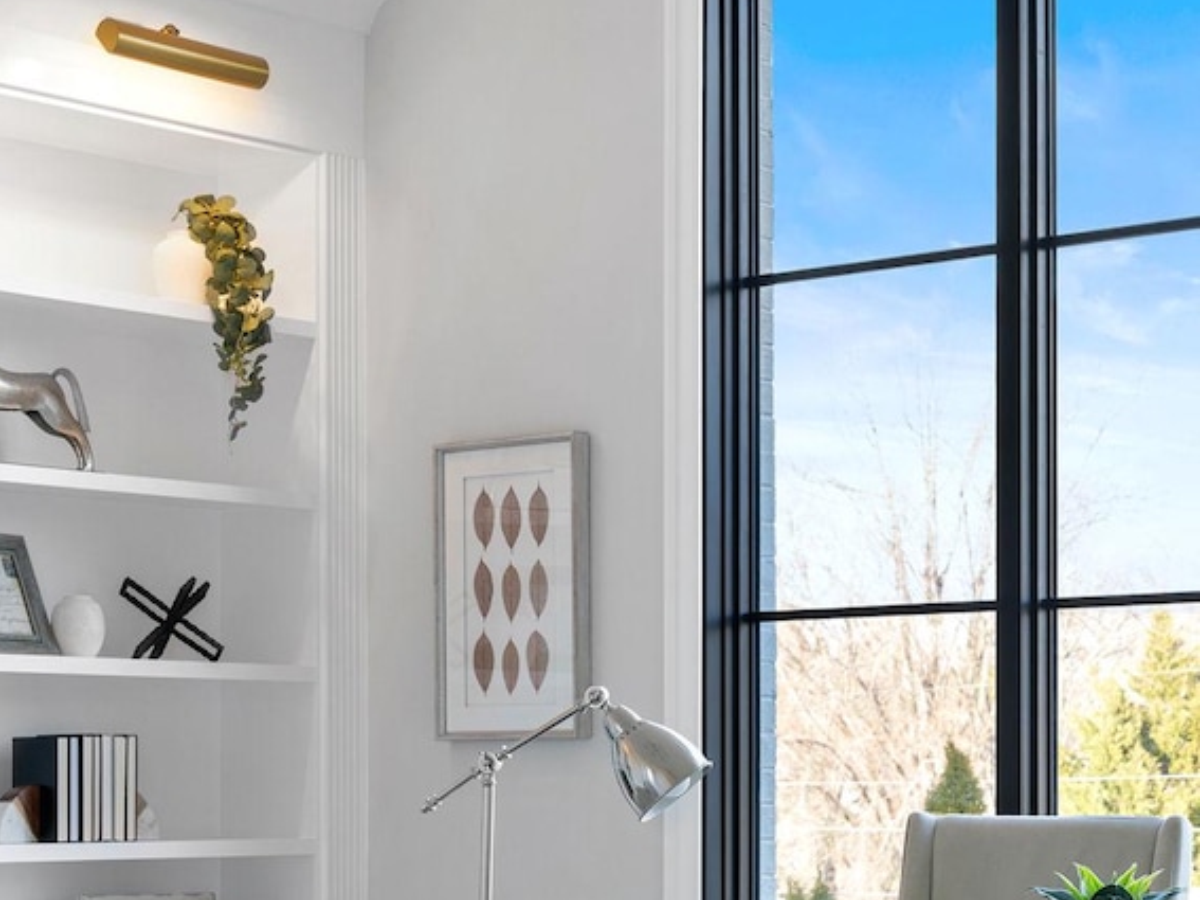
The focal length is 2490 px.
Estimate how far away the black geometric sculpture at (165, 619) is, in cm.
594.5
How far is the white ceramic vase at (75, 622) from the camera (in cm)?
566.0
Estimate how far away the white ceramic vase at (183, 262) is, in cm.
602.7
